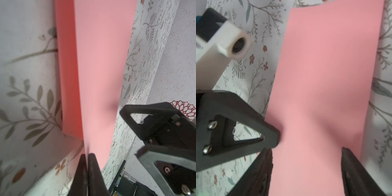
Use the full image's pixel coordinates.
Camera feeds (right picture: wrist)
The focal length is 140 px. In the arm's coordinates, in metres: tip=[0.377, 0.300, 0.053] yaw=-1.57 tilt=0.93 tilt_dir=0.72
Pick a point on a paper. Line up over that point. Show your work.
Paper: pixel (328, 66)
Spot straight below the gripper: (326, 147)
Error right in the image ≈ 0.002 m
Error up in the image ≈ 0.067 m
Image right, in the arm's axes = (cos(yaw), sin(yaw)) = (cos(-1.57), sin(-1.57)) = (0.001, -1.000)
Image up, in the arm's axes = (-sin(yaw), cos(yaw)) = (1.000, 0.001)
Move = error right * image right + error up * image up = 0.002 * (0.001, -1.000) + 0.067 * (1.000, 0.001) = (0.067, -0.002) m
New position = tip + move = (0.377, 0.300) + (0.067, -0.002) = (0.444, 0.298) m
Distance to move = sqrt(0.067^2 + (-0.002)^2) = 0.067 m
Lined up to begin with (within 0.02 m)? 0.067 >= 0.02, so no
